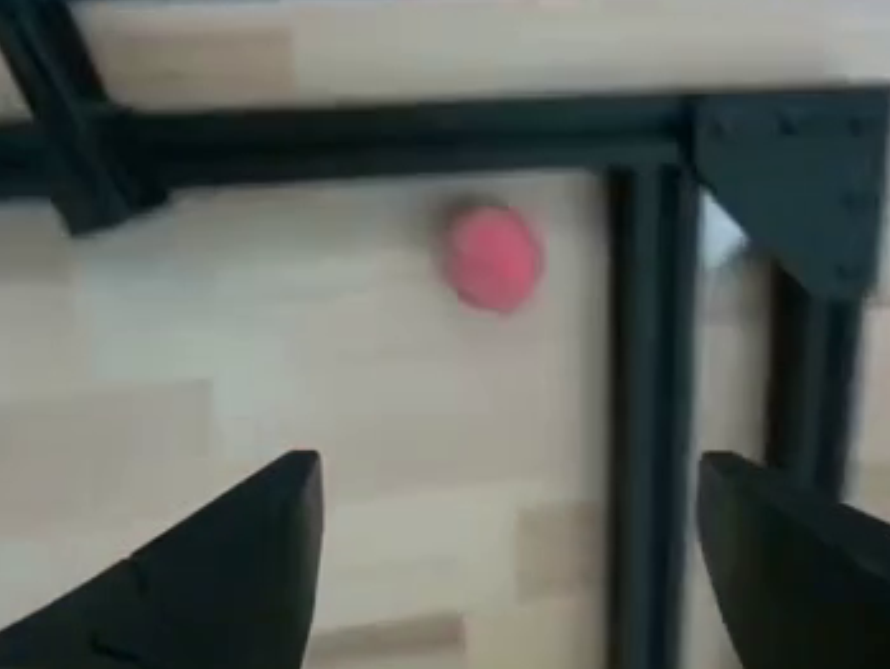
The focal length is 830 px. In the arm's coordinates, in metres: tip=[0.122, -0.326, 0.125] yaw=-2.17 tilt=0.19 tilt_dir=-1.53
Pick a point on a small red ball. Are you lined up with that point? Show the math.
Small red ball: at (494, 253)
Where the gripper would land: (414, 298)
Error right in the image ≈ 0.020 m
Error up in the image ≈ 0.016 m
Image right, in the arm's axes = (cos(yaw), sin(yaw)) = (cos(-2.17), sin(-2.17)) = (-0.564, -0.826)
Image up, in the arm's axes = (-sin(yaw), cos(yaw)) = (0.826, -0.564)
Move = error right × image right + error up × image up = 0.020 × (-0.564, -0.826) + 0.016 × (0.826, -0.564) = (0.002, -0.026) m
Goal = tip + move = (0.122, -0.326) + (0.002, -0.026) = (0.124, -0.352) m
Distance to move = √(0.002² + (-0.026)²) = 0.026 m
Lined up (within 0.02 m)? 0.026 ≥ 0.02, so no
